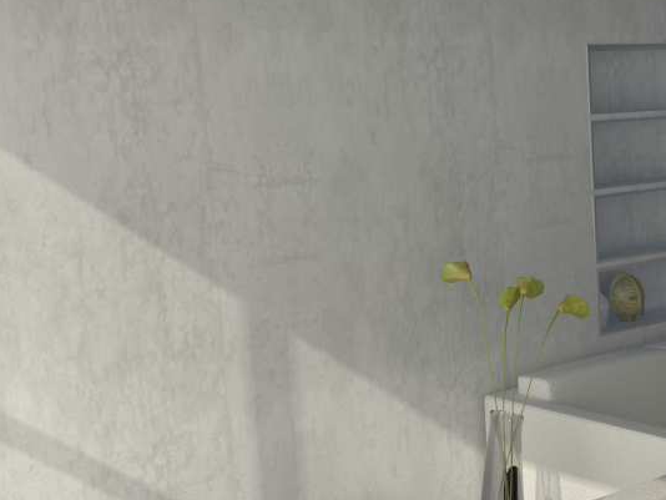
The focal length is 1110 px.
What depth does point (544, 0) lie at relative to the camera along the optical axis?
3533 millimetres

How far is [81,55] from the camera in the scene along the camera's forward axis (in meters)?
2.72

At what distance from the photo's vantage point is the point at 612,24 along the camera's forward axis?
3.71 meters

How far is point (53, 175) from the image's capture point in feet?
8.85

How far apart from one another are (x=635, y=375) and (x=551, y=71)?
1.02 m

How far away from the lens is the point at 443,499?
3411mm

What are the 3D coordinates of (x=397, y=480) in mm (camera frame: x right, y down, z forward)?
(193, 693, 3308)

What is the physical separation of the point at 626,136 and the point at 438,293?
120 centimetres

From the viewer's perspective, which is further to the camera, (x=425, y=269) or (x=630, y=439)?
(x=425, y=269)

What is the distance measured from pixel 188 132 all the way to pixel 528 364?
1.40 meters

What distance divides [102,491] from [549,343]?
1.56 m

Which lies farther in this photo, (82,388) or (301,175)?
(301,175)

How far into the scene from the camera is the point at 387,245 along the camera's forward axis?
3244mm

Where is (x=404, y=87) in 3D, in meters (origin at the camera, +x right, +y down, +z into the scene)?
(0.21, -0.48, 3.25)

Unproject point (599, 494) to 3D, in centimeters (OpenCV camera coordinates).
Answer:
(75, 68, 306)

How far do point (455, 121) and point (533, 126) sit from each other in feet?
1.05

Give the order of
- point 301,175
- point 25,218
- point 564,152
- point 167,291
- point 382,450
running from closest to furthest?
1. point 25,218
2. point 167,291
3. point 301,175
4. point 382,450
5. point 564,152

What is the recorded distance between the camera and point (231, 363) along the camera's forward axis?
2.98 m

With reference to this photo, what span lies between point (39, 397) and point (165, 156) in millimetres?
674

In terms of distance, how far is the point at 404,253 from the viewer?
3280mm

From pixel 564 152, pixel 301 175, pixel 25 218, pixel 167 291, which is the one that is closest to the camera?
pixel 25 218

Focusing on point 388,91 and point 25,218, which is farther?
point 388,91

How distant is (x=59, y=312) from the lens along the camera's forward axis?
2723 millimetres
